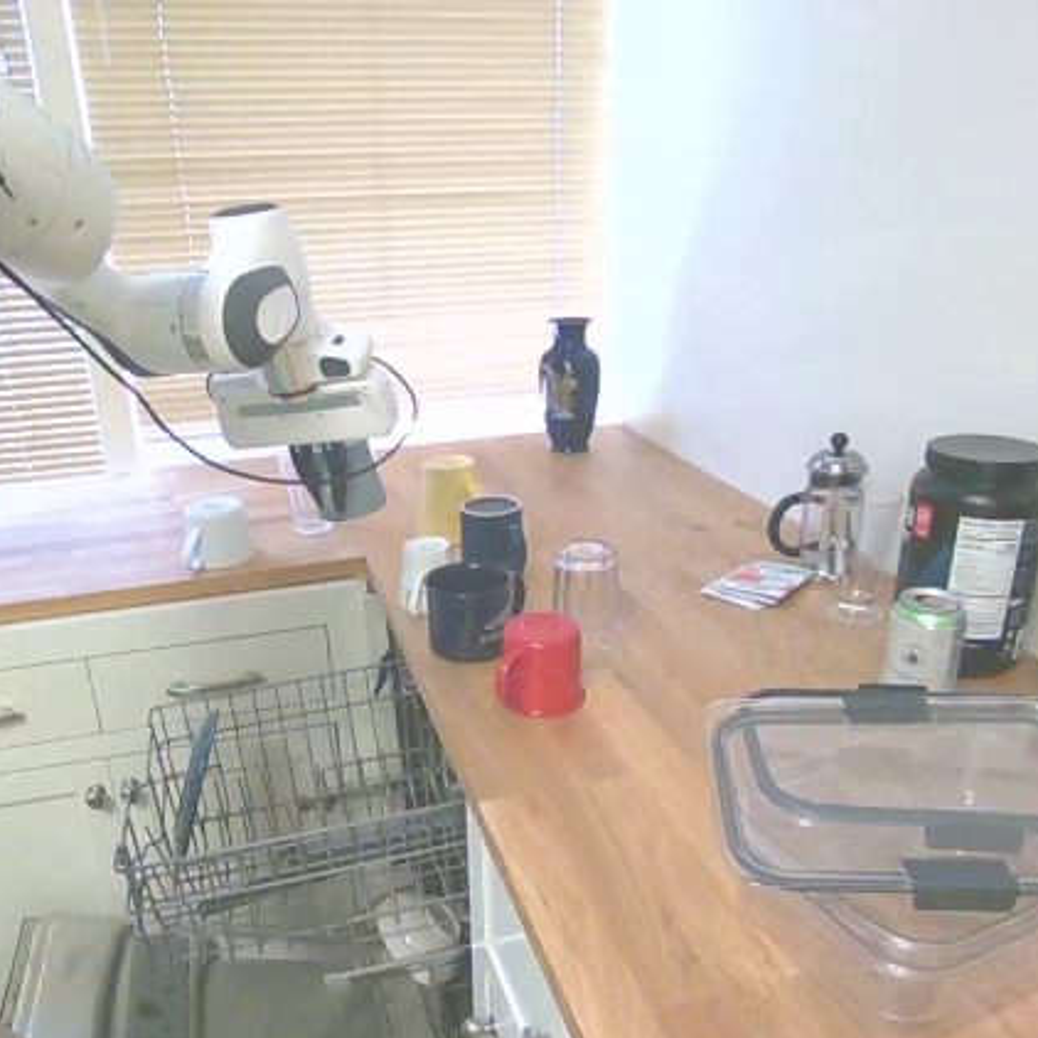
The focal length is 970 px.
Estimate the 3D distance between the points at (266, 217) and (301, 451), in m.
0.259
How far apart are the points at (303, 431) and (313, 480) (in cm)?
6.7
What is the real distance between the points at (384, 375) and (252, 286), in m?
0.196
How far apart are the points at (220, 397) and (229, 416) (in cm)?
2.4
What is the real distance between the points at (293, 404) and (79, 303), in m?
0.258
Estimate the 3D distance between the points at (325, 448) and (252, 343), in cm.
20.9
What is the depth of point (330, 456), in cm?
106.9
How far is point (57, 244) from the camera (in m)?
0.670
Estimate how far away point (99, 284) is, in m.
0.854
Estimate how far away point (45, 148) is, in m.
0.631
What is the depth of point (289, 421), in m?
1.043
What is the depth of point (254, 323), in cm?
86.6
